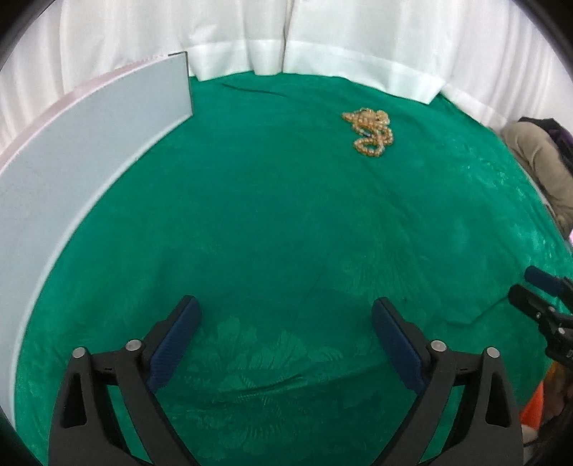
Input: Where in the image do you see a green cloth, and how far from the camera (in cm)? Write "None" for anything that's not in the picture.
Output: x=279, y=229, 14.6 centimetres
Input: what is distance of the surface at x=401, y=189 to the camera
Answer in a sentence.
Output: The range from the camera to the surface at x=401, y=189 is 18.3 centimetres.
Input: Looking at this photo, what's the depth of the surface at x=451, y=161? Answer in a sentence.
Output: Along the camera's viewing axis, the surface at x=451, y=161 is 23.6 centimetres out.
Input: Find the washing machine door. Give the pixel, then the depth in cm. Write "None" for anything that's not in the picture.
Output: None
